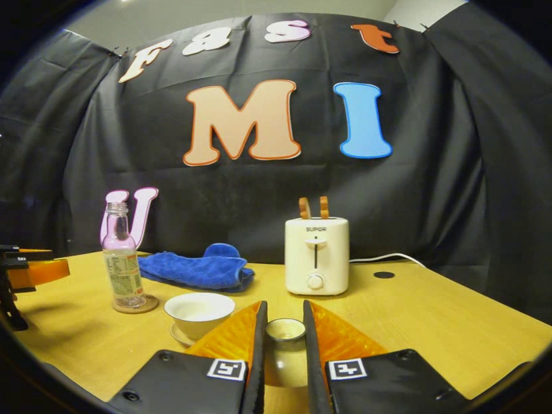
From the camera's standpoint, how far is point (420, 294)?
0.32 meters

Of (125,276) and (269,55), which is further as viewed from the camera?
(269,55)

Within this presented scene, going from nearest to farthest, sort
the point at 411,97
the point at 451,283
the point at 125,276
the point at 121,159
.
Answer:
the point at 125,276 < the point at 451,283 < the point at 411,97 < the point at 121,159

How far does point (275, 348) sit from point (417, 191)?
2.079 ft

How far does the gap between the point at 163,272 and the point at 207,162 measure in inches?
16.24

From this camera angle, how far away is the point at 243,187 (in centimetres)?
66.7

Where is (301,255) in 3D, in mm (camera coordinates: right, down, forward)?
(46, 102, 390)

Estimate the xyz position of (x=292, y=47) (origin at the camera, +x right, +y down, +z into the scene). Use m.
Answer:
(0.052, -0.717, 0.627)

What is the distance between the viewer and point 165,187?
0.69 metres

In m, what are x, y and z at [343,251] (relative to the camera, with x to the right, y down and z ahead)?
(0.125, 0.094, 0.375)

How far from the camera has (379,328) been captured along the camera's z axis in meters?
0.23

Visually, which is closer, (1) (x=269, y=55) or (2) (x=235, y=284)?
(2) (x=235, y=284)

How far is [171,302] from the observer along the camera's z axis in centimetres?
22.8

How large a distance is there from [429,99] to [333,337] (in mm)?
822

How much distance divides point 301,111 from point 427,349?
0.72 meters

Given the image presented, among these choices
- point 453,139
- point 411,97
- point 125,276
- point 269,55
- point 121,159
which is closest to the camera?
point 125,276

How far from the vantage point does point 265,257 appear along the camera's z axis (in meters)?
0.69

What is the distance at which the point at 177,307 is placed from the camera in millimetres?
224

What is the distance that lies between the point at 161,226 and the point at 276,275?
467 mm

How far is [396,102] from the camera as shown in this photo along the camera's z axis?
0.57m

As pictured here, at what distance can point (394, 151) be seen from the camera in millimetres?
570

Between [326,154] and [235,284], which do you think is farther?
[326,154]

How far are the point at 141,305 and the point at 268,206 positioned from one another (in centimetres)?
48.0
